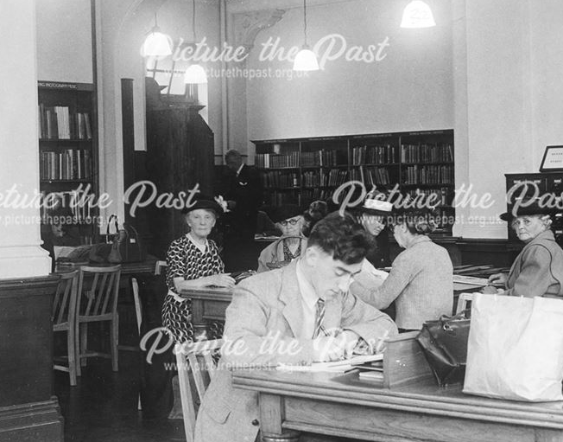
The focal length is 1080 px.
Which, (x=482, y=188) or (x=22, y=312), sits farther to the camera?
(x=482, y=188)

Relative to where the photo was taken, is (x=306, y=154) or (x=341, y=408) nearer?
(x=341, y=408)

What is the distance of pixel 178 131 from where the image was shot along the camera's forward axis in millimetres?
13110

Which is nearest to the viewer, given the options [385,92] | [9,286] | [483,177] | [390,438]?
[390,438]

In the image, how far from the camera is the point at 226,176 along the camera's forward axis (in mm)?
15054

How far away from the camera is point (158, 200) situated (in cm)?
1267

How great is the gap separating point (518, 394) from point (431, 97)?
1197 cm

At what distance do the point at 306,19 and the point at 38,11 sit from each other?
17.5ft

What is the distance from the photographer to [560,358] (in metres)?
2.72

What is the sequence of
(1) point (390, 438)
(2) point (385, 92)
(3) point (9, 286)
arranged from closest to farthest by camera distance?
(1) point (390, 438), (3) point (9, 286), (2) point (385, 92)

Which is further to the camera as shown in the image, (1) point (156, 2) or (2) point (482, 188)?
(1) point (156, 2)

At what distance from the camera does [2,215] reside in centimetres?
553

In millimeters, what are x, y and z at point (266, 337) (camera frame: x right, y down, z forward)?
(-50, 382, 3557)

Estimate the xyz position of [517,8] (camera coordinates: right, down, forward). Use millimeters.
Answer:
(2018, -1815, 9267)

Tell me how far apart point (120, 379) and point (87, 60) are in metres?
4.59

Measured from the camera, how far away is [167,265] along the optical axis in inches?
259

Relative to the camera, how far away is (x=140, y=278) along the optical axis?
8.63m

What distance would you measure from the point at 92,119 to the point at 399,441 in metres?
8.99

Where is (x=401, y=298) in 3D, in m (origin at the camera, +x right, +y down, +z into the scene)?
(0.62, 0.40, 5.62)

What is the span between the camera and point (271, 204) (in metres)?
15.6

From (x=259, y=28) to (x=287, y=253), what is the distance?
865cm

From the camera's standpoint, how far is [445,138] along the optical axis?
562 inches

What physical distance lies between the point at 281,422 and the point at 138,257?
253 inches
